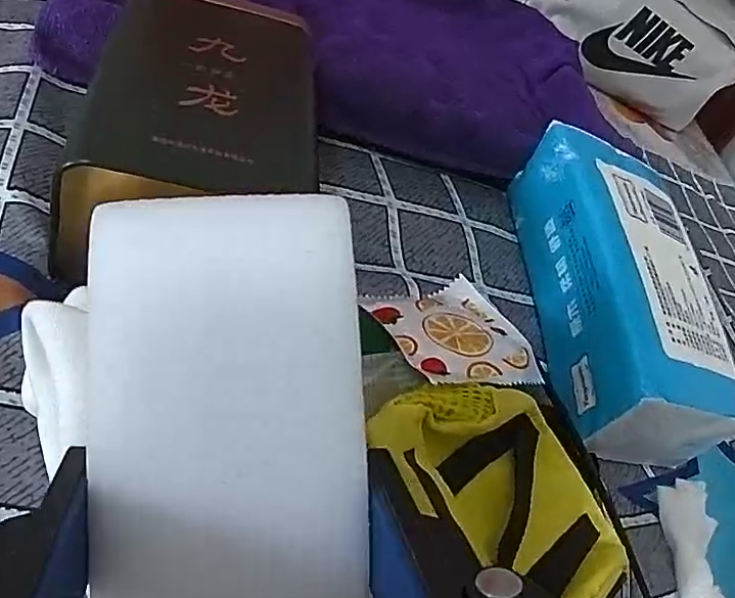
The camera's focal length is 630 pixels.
the depth at the point at (274, 456) in millimetres?
=> It's roughly 101 millimetres from the lens.
camera to the purple towel @ (389, 44) longer than camera to the yellow pouch @ (503, 483)?
=> yes
Compute the depth of the white sponge block @ (222, 391) in camera coordinates. [millimetres]
=> Depth: 100 millimetres.
